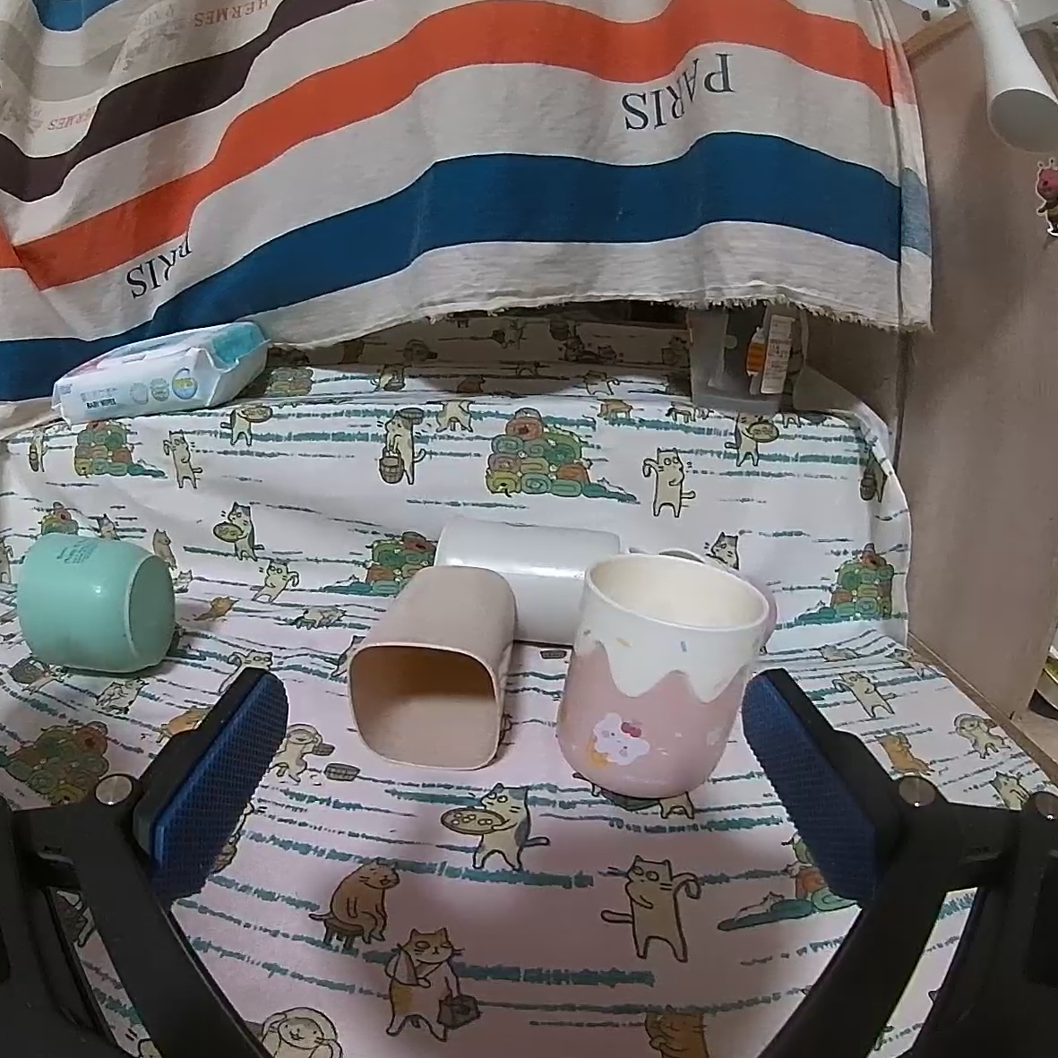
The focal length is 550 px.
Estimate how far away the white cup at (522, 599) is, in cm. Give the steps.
Actual size ≈ 7.2 cm
Edge pixels: (518, 639), (530, 526)
Apparent size = √((530 - 518)² + (639 - 526)²) = 114 px
Depth = focal length × actual size / apparent size = 550 × 7.2 / 114 = 34.7 cm
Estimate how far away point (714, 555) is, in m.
0.41
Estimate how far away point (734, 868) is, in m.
0.18
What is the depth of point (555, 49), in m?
0.30
